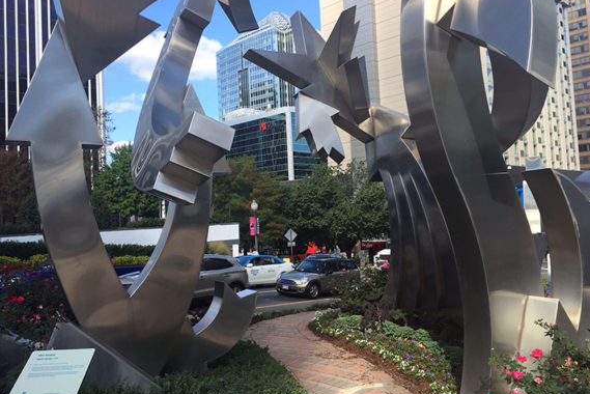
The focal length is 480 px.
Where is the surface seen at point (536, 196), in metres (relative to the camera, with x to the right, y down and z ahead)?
(2.98, -0.01, 5.98)

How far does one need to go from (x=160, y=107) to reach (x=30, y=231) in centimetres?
2226

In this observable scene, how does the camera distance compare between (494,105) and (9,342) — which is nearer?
(9,342)

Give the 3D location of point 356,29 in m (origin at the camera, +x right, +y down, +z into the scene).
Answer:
(1.11, -3.05, 8.83)

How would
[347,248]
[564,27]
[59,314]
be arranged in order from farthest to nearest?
[564,27] > [347,248] > [59,314]

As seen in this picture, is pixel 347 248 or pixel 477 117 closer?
pixel 477 117

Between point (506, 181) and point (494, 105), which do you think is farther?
point (494, 105)

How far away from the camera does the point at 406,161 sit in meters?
8.39

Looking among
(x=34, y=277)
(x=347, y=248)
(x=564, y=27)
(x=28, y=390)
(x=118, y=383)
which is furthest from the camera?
(x=564, y=27)

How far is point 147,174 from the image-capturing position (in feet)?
15.1

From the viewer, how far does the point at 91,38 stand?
211 inches

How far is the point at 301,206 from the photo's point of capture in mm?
35468

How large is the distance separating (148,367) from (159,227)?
71.3 feet

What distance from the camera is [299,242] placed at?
123 ft

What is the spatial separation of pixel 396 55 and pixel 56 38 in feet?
180

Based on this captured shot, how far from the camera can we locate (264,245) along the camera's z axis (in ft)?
138

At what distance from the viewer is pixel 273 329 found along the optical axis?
1028 centimetres

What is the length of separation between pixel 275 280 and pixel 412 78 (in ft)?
52.4

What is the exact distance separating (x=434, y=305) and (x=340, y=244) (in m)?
27.2

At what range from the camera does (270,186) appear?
37750 mm

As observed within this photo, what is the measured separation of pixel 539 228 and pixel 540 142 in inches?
2398

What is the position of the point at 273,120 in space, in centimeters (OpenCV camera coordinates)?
(-353, -1236, 7859)

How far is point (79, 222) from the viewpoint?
503 cm
